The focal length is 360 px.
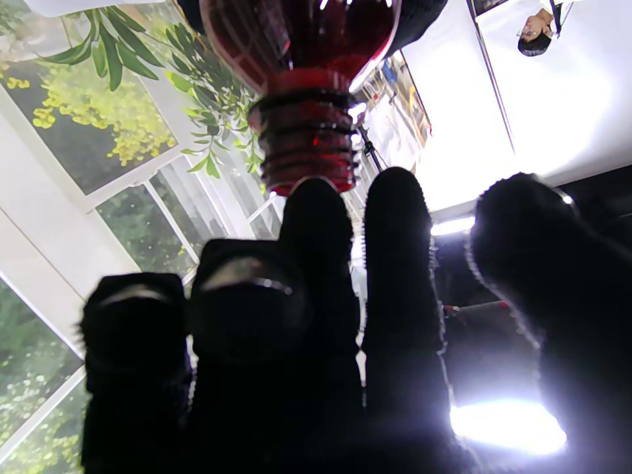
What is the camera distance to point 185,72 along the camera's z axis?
2.095 feet

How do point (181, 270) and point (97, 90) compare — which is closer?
point (97, 90)

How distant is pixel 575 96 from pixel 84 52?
12.203ft

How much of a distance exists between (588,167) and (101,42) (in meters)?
3.991

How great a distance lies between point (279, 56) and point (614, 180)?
4.023m

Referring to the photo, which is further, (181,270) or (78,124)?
(181,270)

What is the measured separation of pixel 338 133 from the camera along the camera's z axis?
0.099m

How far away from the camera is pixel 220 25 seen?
97 mm

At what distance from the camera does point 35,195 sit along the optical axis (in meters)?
0.400

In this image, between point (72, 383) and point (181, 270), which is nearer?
point (72, 383)

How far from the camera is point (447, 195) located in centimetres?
383.6

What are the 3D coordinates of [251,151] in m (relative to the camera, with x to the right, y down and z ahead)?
(-0.141, -0.187, 0.780)

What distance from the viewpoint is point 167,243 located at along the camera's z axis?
55.6cm

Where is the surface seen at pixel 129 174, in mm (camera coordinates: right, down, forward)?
(-275, -93, 510)

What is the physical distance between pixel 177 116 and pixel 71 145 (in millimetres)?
199

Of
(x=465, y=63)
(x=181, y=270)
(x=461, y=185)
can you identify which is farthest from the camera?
(x=461, y=185)

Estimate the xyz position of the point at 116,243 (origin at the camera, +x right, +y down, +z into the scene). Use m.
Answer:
(-0.278, 0.009, 0.482)

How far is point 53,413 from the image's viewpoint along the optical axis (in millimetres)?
388

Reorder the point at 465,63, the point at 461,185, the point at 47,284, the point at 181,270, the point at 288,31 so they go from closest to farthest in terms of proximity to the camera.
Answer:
1. the point at 288,31
2. the point at 47,284
3. the point at 181,270
4. the point at 465,63
5. the point at 461,185

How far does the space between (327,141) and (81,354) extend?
0.469m

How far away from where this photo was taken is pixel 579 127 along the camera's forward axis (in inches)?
126.65

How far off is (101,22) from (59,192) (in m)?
0.272

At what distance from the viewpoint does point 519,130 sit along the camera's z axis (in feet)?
10.949
